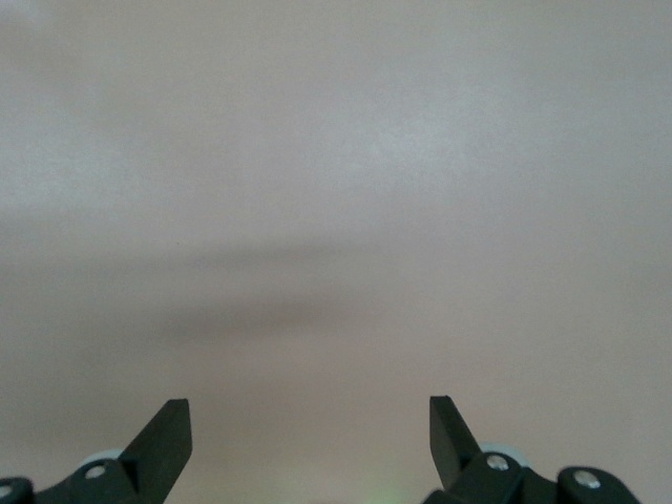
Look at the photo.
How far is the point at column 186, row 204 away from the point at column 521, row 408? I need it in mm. 629
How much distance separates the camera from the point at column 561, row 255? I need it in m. 0.622
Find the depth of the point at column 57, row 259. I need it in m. 0.634
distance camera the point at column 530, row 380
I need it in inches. 25.8
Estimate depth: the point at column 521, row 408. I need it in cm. 66.3
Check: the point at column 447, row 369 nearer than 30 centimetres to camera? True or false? False.
